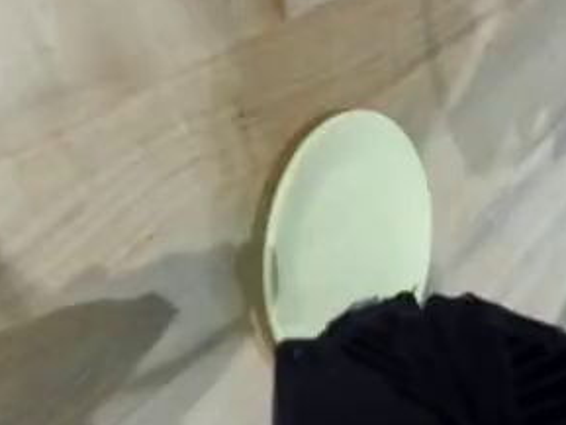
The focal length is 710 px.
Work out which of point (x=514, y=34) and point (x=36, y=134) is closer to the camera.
point (x=36, y=134)
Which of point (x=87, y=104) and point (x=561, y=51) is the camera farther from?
point (x=561, y=51)
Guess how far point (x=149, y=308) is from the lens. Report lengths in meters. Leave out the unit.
0.224
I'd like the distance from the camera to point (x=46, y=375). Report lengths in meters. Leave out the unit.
0.197
